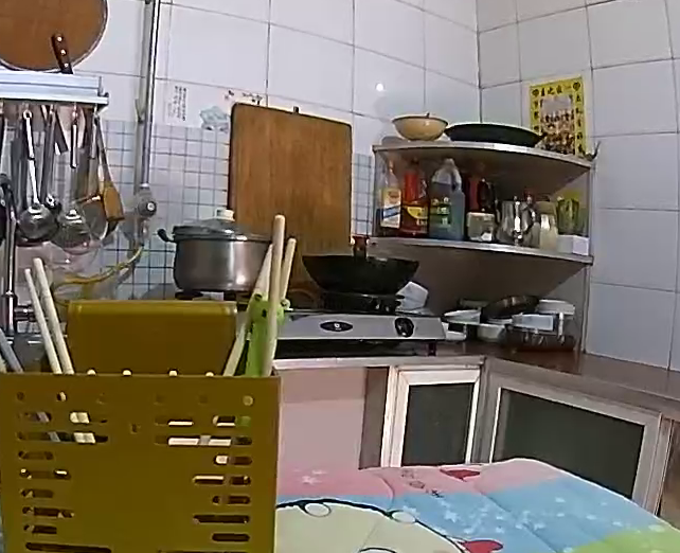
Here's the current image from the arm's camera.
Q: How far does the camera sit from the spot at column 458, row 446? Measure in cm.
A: 168.3 cm
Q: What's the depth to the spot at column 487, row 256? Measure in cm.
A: 234.2 cm
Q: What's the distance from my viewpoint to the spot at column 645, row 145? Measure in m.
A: 1.925 m
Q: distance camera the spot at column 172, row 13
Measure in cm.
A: 179.2 cm
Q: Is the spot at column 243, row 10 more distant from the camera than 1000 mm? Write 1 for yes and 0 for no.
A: 1
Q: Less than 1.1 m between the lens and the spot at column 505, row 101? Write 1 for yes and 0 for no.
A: 0
